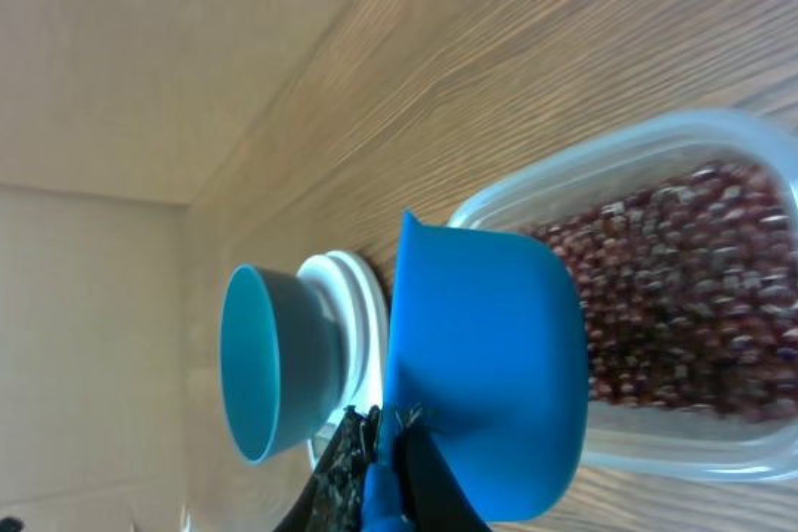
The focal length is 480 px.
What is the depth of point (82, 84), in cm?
61.4
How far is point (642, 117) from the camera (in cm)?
23.6
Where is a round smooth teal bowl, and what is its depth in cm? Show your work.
Pixel: (278, 342)
Endpoints: (281, 274), (281, 451)
Span in pixels = 451 − 274 = 177 px
Actual span ≈ 13.8 cm
Depth = focal length × actual span / span in pixels = 480 × 13.8 / 177 = 37.4 cm
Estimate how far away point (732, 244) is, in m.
0.165
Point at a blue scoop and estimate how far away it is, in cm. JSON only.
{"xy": [485, 362], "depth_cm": 10.3}
